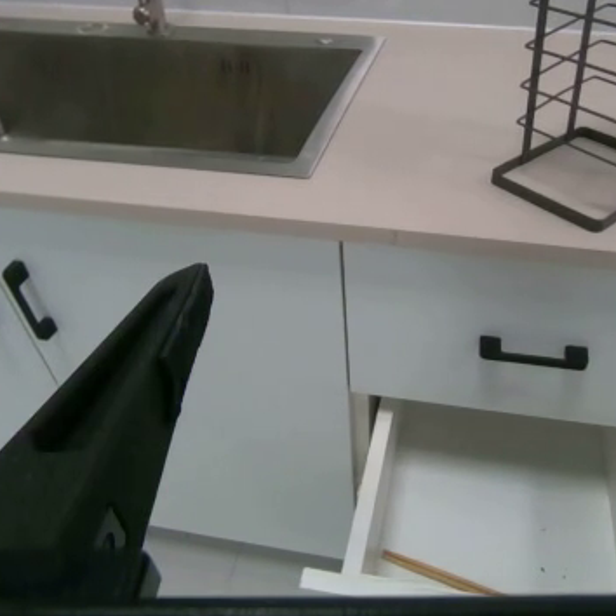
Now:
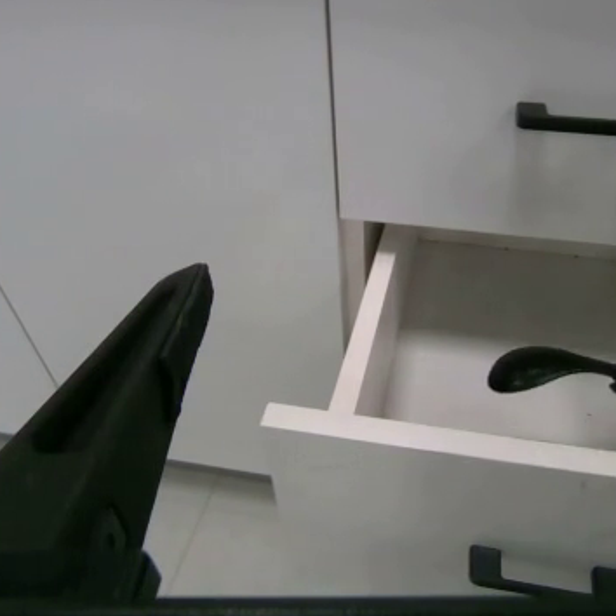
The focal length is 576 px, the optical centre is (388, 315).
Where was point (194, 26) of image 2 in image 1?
[246, 280]
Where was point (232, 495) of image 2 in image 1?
[255, 560]
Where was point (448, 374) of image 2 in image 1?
[433, 490]
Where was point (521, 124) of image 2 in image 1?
[482, 353]
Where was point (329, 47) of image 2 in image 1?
[344, 297]
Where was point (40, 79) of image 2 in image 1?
[127, 299]
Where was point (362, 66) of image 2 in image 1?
[368, 310]
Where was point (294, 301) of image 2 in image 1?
[313, 440]
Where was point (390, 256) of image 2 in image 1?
[389, 414]
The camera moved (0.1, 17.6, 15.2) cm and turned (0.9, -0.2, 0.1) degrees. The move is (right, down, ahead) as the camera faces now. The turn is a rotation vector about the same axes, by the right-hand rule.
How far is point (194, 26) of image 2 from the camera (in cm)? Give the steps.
Match in image 1: (246, 280)
Lens distortion: small
With the camera's turn undone = (246, 280) rotated by (-0.9, 0.2, -0.1) degrees = (248, 289)
Shift in y = 289 − 26 = 263 px
Pixels from centre = 289 − 315 = -26 px
Depth = (focal length × move down − pixels from centre × move ahead) ÷ shift = (576 × 17.6 − (-26) × 15.2) ÷ 263 = (10137.6 − (-395.2)) ÷ 263 = 10532.8 ÷ 263 = 40.0 cm
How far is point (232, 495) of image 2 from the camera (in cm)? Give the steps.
Match in image 1: (255, 560)
Lens distortion: small
With the camera's turn undone = (255, 560) rotated by (-0.9, 0.2, -0.1) degrees = (257, 571)
Shift in y = 571 − 495 = 76 px
Pixels from centre = 571 − 315 = 256 px
Depth = (focal length × move down − pixels from centre × move ahead) ÷ shift = (576 × 17.6 − 256 × 15.2) ÷ 76 = (10137.6 − 3891.2) ÷ 76 = 6246.4 ÷ 76 = 82.2 cm
